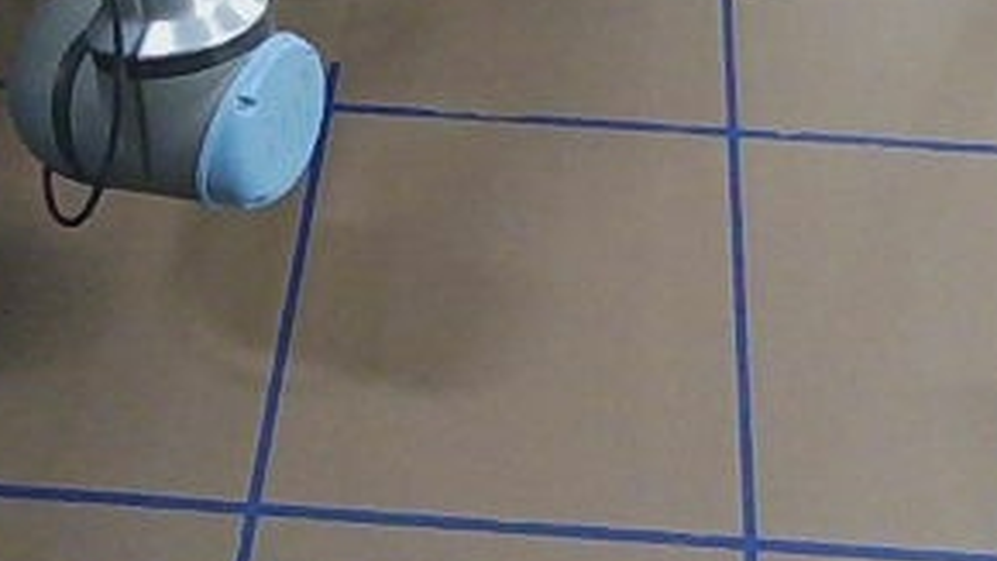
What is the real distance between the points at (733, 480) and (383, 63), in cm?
53.3
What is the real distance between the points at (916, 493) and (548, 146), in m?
0.45
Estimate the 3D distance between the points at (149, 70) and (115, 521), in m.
0.43
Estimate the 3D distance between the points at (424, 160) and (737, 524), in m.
0.44
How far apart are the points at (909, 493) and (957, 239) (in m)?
0.26
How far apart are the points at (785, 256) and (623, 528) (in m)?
0.30
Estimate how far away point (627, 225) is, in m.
1.18
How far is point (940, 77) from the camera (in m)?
1.28
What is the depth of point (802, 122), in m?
1.24
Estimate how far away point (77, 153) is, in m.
0.83
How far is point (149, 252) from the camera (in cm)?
115.5
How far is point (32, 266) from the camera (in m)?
1.15
